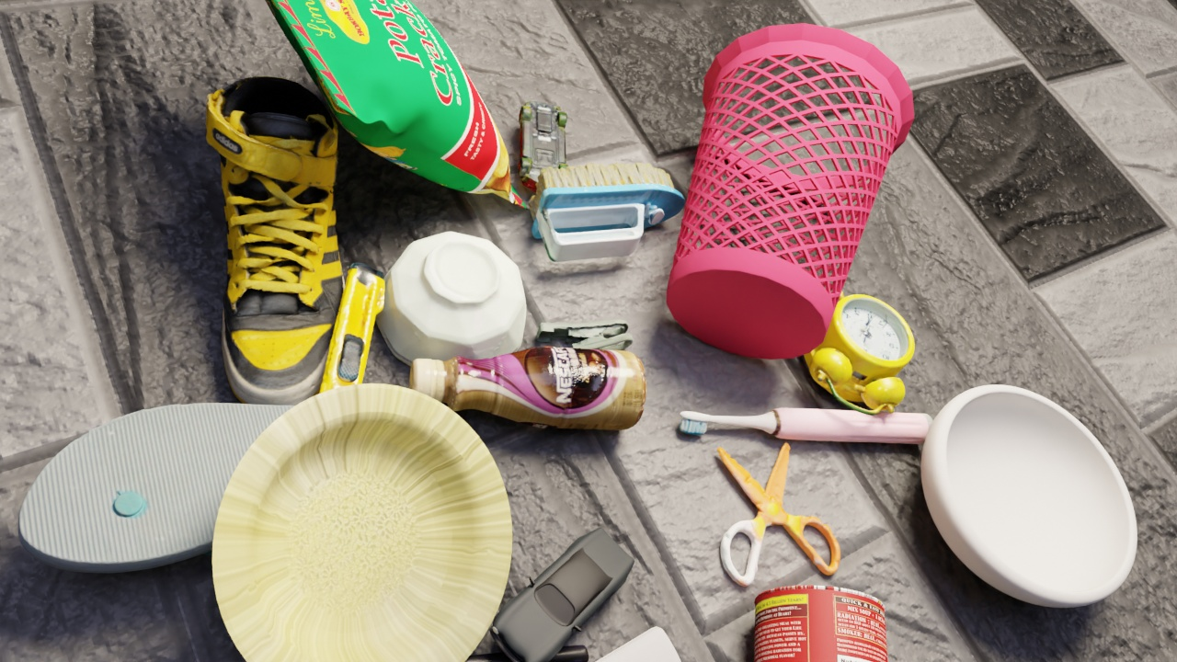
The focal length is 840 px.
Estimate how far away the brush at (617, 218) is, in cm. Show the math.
Edge pixels: (530, 213), (683, 205)
Physical size across the view ~ 13.0 cm
Apparent size = sqrt((683 - 530)**2 + (213 - 205)**2) = 153 px
Depth = focal length * physical size / apparent size = 840 * 13.0 / 153 = 71.4 cm
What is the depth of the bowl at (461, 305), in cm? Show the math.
Edge pixels: (376, 319), (526, 318)
Physical size across the view ~ 11.2 cm
Apparent size = sqrt((526 - 376)**2 + (319 - 318)**2) = 150 px
Depth = focal length * physical size / apparent size = 840 * 11.2 / 150 = 62.7 cm
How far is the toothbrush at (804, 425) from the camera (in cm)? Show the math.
Edge pixels: (681, 420), (929, 428)
Physical size across the view ~ 20.1 cm
Apparent size = sqrt((929 - 681)**2 + (428 - 420)**2) = 248 px
Depth = focal length * physical size / apparent size = 840 * 20.1 / 248 = 68.1 cm
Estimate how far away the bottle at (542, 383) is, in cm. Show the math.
Edge pixels: (409, 378), (646, 393)
Physical size across the view ~ 17.1 cm
Apparent size = sqrt((646 - 409)**2 + (393 - 378)**2) = 237 px
Depth = focal length * physical size / apparent size = 840 * 17.1 / 237 = 60.6 cm
